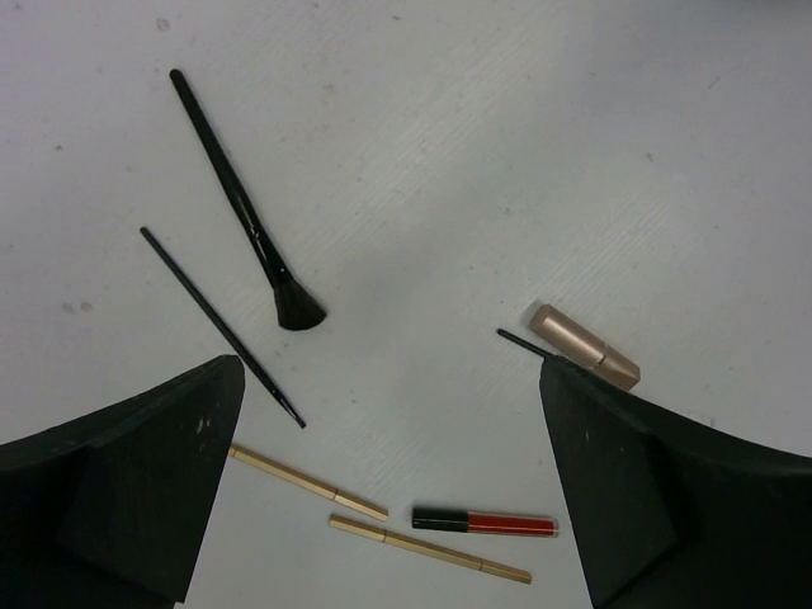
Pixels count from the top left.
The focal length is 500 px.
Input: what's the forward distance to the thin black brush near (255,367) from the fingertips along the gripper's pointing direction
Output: Approx. 94 millimetres.
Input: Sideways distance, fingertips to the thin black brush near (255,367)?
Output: 94 millimetres to the left.
